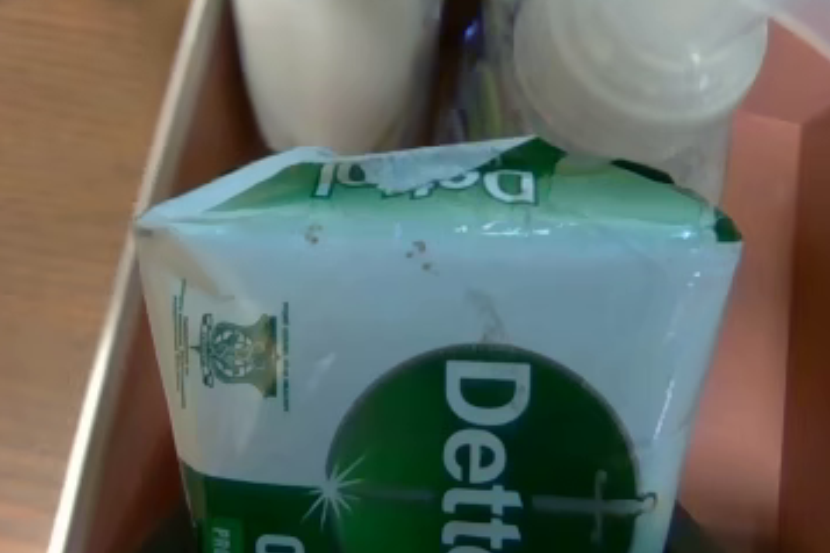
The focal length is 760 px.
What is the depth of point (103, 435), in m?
0.138
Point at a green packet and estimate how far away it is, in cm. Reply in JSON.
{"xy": [435, 310], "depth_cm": 6.5}
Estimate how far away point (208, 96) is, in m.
0.162
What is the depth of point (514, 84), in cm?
14.4
